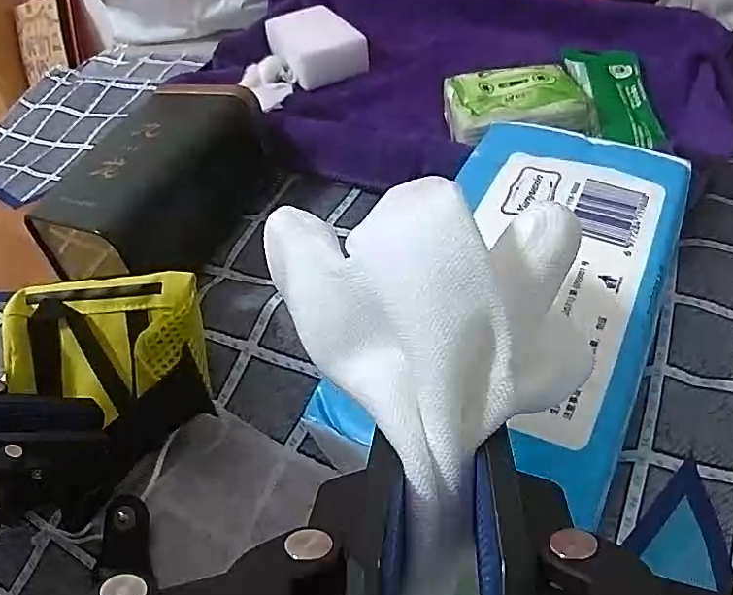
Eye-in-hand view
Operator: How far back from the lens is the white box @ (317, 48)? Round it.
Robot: around 38 cm
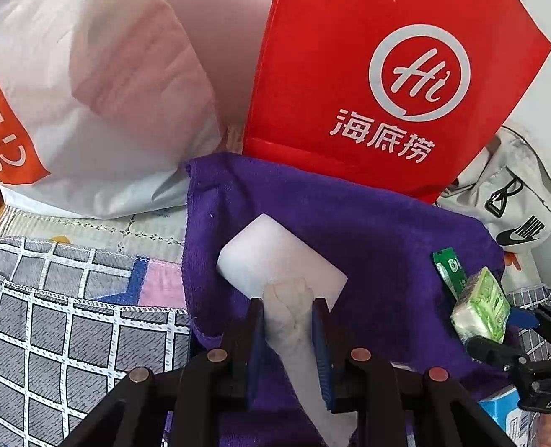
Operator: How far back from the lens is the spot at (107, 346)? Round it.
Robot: around 14 cm
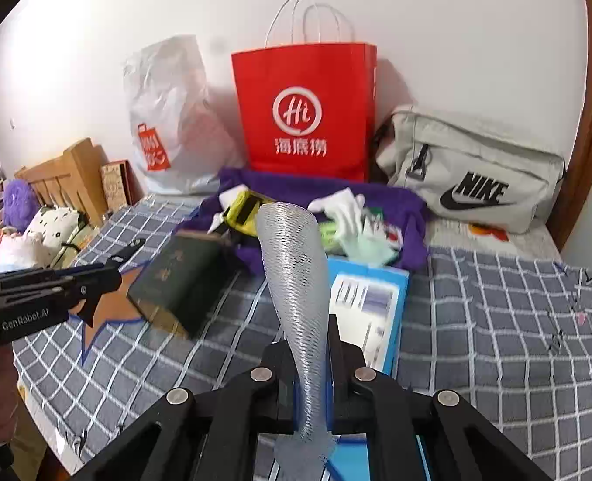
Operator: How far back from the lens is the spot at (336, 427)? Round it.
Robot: around 6 cm
